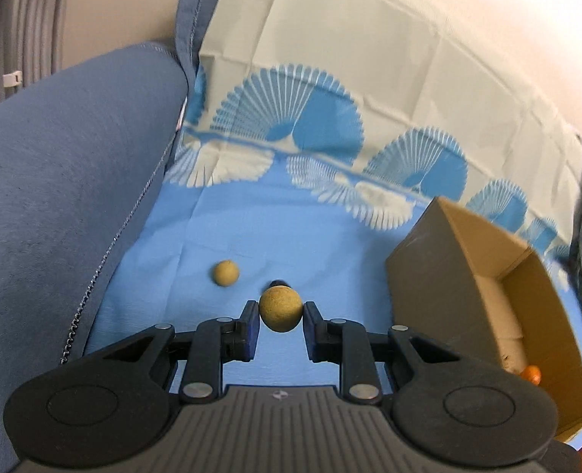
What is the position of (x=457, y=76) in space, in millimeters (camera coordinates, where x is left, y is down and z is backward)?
(-344, -328, -439)

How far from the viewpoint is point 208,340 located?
0.084 meters

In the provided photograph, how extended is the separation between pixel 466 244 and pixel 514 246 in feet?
0.363

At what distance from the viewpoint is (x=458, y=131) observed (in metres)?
0.506

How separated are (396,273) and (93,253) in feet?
1.217

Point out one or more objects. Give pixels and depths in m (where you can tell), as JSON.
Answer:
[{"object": "dark fruit", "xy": [278, 283]}, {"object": "held tan ball", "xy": [280, 308], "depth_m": 0.140}]

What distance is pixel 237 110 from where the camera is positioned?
44.7 cm

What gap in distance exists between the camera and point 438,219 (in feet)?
1.054

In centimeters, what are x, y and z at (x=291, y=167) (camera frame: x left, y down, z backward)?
(0.0, -12.9, -51.5)

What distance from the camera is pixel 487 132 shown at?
510 mm

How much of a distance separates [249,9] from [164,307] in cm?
46.6

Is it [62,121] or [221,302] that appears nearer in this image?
[62,121]

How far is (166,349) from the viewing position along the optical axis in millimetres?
79

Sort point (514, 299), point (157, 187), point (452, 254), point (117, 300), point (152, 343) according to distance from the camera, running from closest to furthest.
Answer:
1. point (152, 343)
2. point (117, 300)
3. point (452, 254)
4. point (157, 187)
5. point (514, 299)

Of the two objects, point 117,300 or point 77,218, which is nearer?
point 77,218

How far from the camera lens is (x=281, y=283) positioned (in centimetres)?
31.0

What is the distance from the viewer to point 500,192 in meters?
0.595

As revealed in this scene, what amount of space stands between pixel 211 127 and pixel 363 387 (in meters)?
0.486
